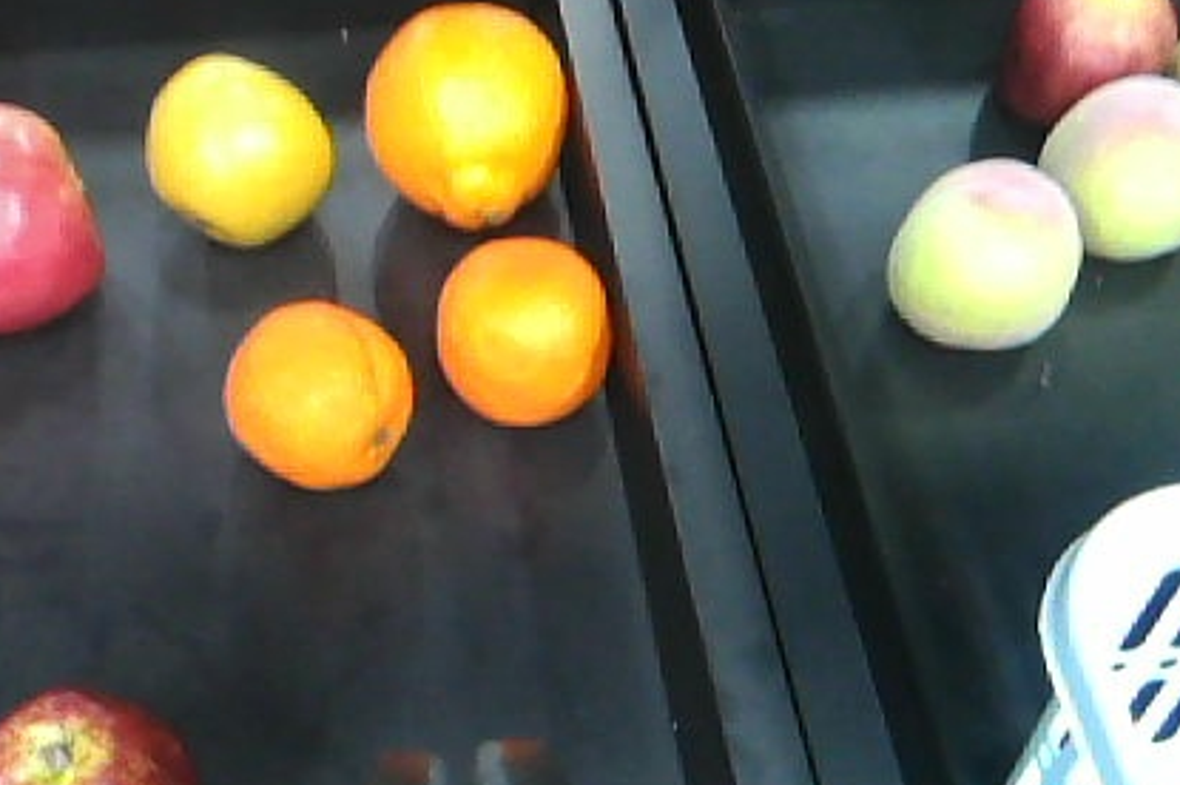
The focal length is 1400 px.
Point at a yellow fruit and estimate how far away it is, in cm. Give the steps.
Location: (237, 140)
Opposite edges: (160, 93), (315, 206)
Apparent size = sqrt((315 - 160)**2 + (206 - 93)**2) = 192 px
True size ~ 8.2 cm
Depth = focal length * true size / apparent size = 1400 * 8.2 / 192 = 59.8 cm
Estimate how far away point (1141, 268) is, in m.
0.655
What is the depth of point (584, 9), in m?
0.666
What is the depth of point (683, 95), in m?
0.629
